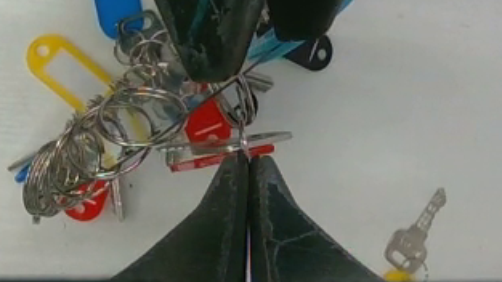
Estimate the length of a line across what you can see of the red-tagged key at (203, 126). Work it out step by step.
Physical size ≈ 2.0 cm
Opposite edges: (188, 134), (224, 116)
Apparent size = √((224 − 188)² + (134 − 116)²) = 40 px
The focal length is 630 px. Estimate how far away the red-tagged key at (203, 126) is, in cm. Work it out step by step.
Distance = focal length × physical size ÷ apparent size = 630 × 2.0 ÷ 40 = 31.5 cm
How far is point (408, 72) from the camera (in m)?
0.358
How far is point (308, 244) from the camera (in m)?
0.092
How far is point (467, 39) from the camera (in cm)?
37.2
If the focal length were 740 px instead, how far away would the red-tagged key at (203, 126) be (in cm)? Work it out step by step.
Distance = focal length × physical size ÷ apparent size = 740 × 2.0 ÷ 40 = 37.0 cm
